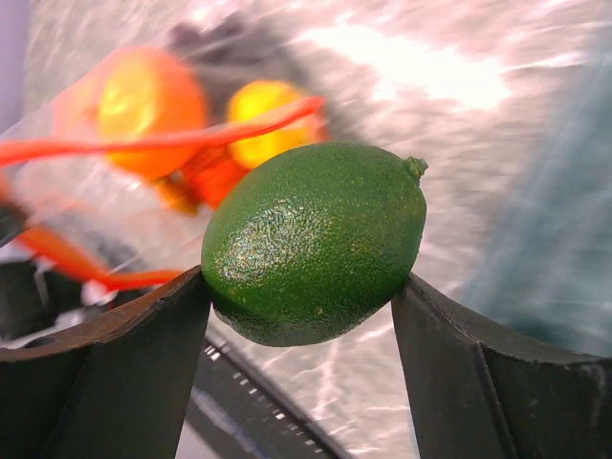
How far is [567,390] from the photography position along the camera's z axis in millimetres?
48

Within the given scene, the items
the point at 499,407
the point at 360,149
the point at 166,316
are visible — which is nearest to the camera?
the point at 499,407

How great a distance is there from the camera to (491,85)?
23.8 centimetres

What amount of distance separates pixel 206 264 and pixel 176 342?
27mm

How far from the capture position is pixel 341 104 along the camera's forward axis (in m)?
0.29

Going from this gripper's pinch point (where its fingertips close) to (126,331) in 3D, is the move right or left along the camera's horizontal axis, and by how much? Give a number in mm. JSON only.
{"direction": "left", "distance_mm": 36}

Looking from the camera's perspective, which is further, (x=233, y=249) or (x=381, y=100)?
(x=381, y=100)

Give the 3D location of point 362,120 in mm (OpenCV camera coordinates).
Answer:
(38, -81, 286)

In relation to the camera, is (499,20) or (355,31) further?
(355,31)

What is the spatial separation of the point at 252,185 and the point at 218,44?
28.4cm

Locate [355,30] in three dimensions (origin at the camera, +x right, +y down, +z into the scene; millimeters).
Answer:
(31, -147, 278)

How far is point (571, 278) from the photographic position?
0.23 metres

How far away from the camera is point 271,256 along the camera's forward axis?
0.363ft

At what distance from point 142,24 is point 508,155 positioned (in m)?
0.39

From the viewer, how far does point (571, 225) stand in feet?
0.75

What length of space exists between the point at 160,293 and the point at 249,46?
284 millimetres

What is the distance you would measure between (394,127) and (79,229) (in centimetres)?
47.0

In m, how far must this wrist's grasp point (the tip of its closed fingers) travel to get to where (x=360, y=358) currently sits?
0.20

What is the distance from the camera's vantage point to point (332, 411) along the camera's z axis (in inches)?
13.60

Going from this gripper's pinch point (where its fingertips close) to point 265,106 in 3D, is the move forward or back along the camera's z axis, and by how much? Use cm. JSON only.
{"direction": "forward", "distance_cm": 10.2}

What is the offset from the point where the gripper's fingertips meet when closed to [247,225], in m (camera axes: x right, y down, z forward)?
(-0.015, -0.019, -0.035)

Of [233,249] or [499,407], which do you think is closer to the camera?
[499,407]

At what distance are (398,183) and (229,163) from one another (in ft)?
0.64

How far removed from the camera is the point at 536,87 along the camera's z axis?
0.23m

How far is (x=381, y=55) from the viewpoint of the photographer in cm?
27.1

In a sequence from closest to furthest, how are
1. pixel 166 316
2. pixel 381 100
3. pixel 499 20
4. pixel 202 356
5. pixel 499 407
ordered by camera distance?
pixel 499 407 < pixel 166 316 < pixel 499 20 < pixel 381 100 < pixel 202 356

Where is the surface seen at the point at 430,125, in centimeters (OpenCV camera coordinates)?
(8.2, -7.1, 26.1)
